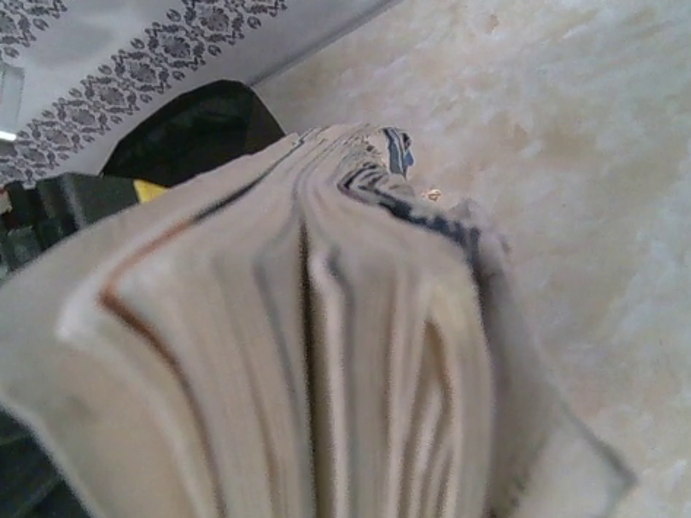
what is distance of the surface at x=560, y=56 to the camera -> 41.1 cm.
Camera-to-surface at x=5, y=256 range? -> 27.2 cm.
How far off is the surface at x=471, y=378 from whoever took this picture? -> 6.0 cm.
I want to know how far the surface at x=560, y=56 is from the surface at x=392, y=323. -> 41.0 cm.
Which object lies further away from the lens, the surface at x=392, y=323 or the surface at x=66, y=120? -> The surface at x=66, y=120.
